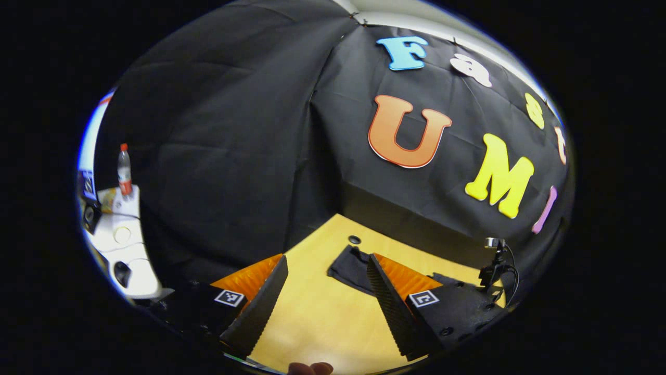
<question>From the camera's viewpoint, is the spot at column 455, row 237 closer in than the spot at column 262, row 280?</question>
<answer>No</answer>
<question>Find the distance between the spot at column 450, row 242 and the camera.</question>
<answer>21 inches</answer>
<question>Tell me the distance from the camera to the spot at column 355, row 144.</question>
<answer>24 inches</answer>
